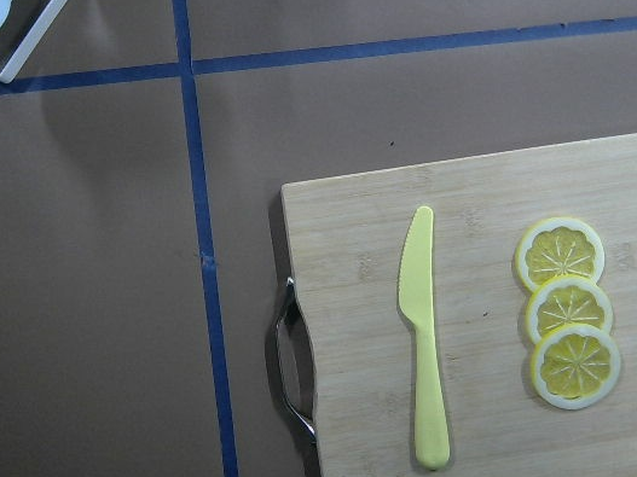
Give me the depth of the spot at (x=602, y=246). I need it in millimetres.
381 mm
Taking 300 mm as the threshold, is the spot at (x=387, y=214) beyond it from the camera?
Yes
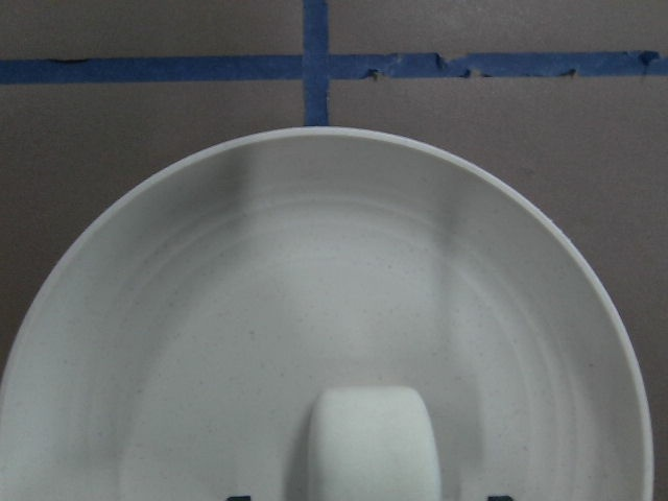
Give me the depth of the spot at (x=98, y=92). I need it in millimetres.
184 mm
Taking 350 mm as the threshold, is the spot at (x=95, y=343) beyond it from the camera?
No
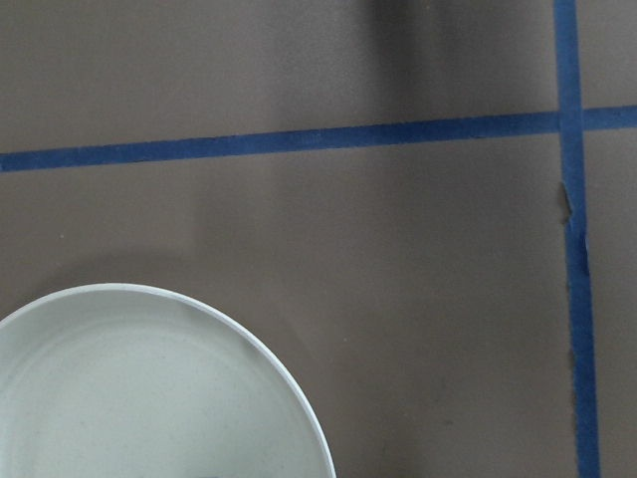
Give me the depth of the spot at (x=554, y=46). I need it in millimetres.
213 mm
Taking 200 mm as the threshold, is the spot at (x=43, y=216) beyond it from the camera?
Yes
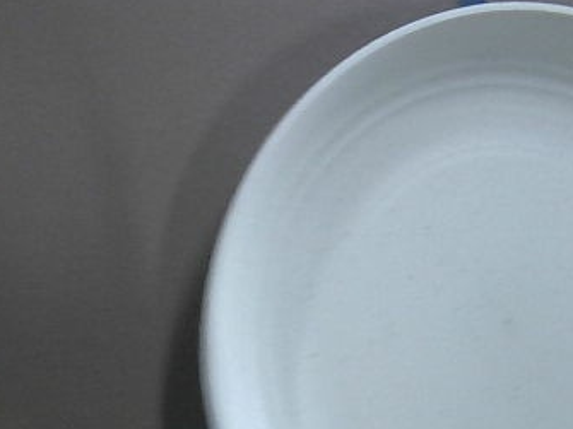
Give me the depth of the spot at (x=561, y=113). I need it in millimetres.
273 mm
Taking 600 mm as the threshold, is the spot at (x=82, y=267) beyond it from the camera?
No
